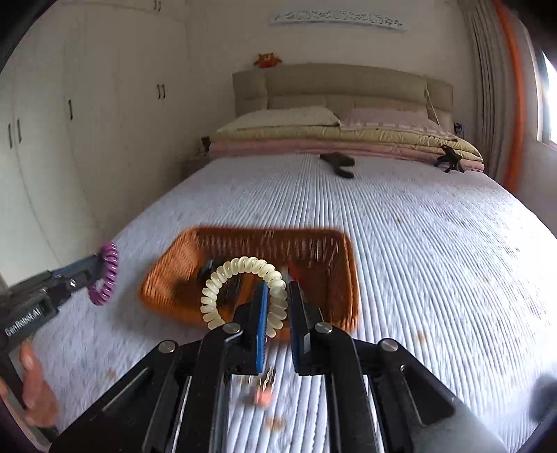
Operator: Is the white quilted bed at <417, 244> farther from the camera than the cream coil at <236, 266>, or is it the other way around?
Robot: white quilted bed
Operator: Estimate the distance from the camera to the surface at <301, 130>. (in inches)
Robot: 41.2
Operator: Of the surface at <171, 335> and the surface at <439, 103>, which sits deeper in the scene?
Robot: surface at <439, 103>
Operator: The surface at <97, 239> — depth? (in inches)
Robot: 37.4
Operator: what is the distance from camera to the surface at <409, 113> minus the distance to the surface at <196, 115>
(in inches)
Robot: -28.5
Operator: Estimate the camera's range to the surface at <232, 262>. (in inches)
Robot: 5.1
